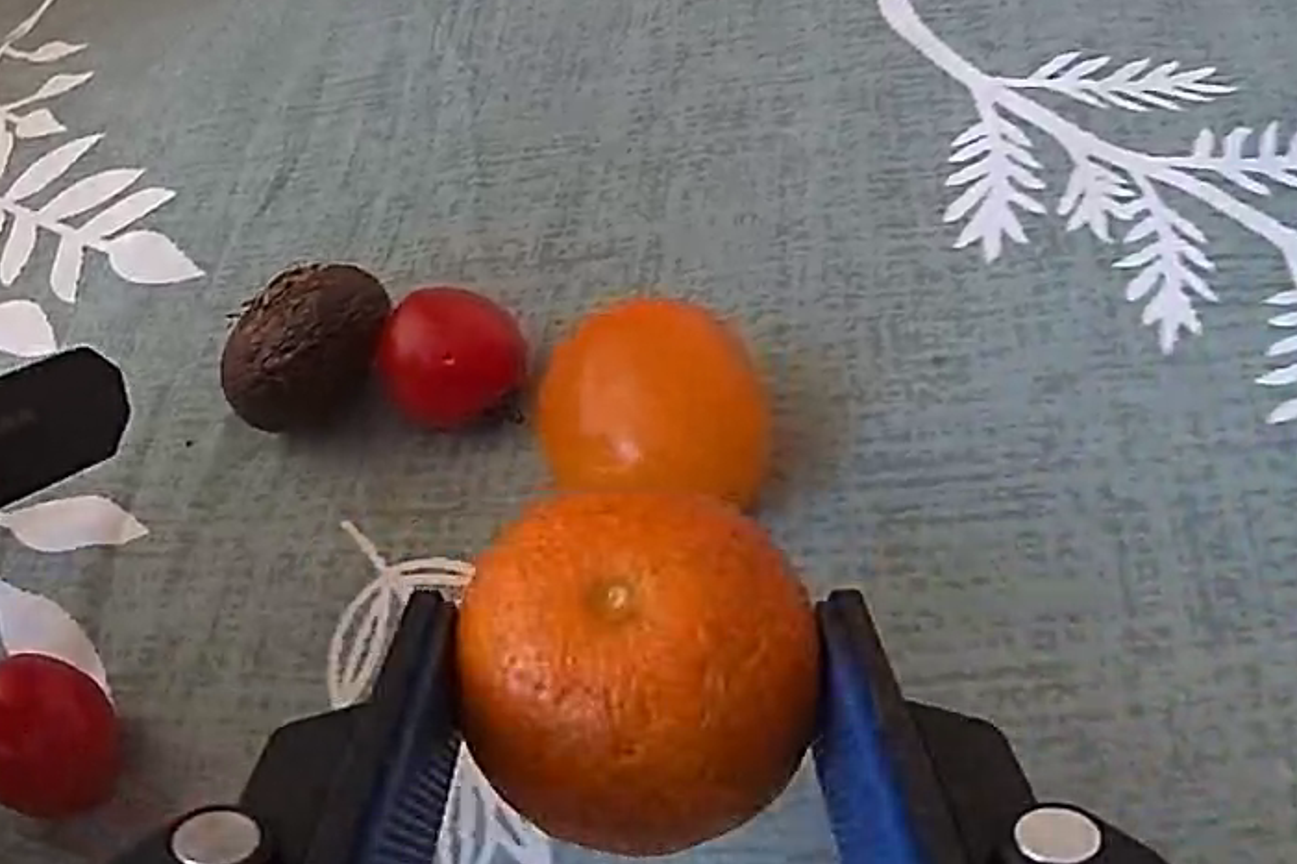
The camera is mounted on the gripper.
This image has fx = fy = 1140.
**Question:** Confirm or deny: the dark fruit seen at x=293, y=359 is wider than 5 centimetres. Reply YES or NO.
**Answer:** NO

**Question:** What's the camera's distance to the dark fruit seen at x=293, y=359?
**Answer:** about 8.3 inches

